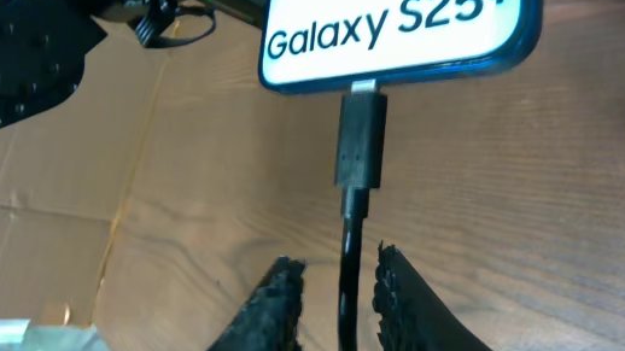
lateral and vertical TCP move to the phone:
right 1.8 centimetres, up 6.3 centimetres
the phone approach depth from fingertips:
1.8 centimetres
